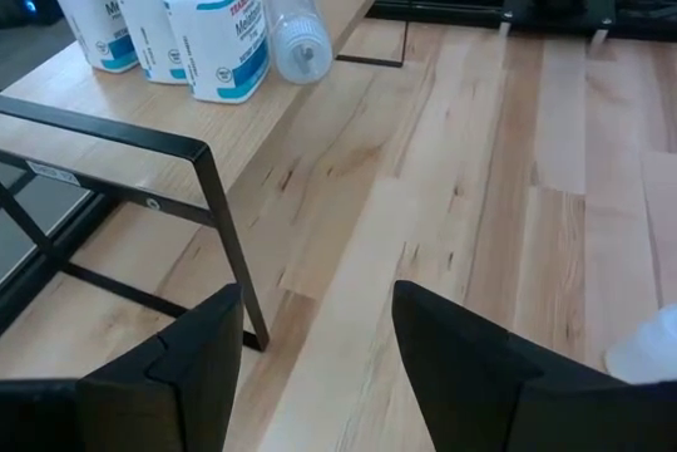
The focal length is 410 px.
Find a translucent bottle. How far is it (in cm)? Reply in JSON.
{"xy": [299, 35], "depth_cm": 21.7}
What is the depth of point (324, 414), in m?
0.258
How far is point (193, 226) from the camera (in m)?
0.373
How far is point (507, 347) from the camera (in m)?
0.068
